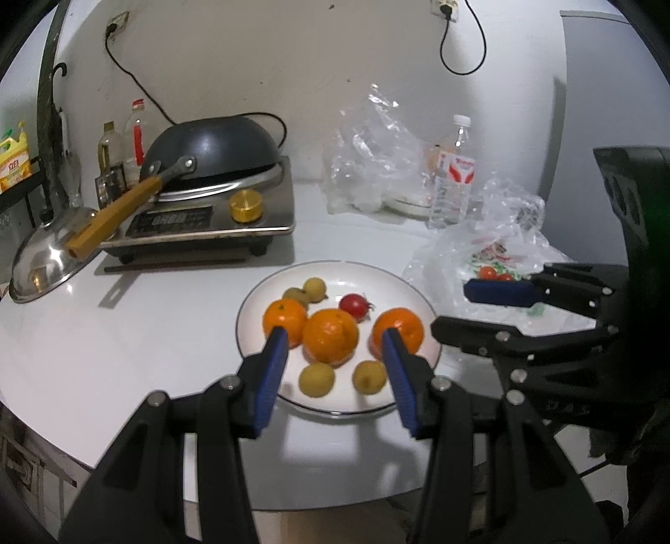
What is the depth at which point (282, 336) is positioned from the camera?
0.110 meters

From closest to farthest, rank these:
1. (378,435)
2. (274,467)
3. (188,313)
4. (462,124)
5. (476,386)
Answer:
(274,467)
(378,435)
(476,386)
(188,313)
(462,124)

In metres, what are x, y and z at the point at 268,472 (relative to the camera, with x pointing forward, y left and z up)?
(0.127, 0.042, -0.134)

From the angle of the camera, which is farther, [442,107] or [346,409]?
[442,107]

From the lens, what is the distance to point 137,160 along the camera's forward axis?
442 millimetres

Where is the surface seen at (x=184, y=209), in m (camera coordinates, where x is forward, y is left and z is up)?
(0.292, 0.196, 0.081)

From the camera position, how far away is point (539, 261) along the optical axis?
0.322 metres

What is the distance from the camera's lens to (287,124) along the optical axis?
1.948ft

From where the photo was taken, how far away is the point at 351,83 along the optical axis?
0.545 metres

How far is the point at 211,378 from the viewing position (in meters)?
0.186

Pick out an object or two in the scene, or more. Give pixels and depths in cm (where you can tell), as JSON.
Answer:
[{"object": "upturned black wok", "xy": [213, 146], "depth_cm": 35.5}, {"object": "clear plastic bag", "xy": [452, 260]}, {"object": "white plate", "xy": [268, 293], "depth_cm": 24.5}, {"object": "steel lid", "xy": [42, 260]}, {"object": "induction cooker", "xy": [209, 218], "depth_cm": 28.2}, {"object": "water bottle", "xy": [454, 176]}]

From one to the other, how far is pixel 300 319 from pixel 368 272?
0.107 metres

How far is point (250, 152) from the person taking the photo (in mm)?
401

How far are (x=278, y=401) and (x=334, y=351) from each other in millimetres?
61

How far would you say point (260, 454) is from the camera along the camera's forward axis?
0.453ft

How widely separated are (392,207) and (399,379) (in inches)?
18.44

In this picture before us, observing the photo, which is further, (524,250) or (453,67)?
(453,67)

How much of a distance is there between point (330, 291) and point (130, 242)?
0.863 feet
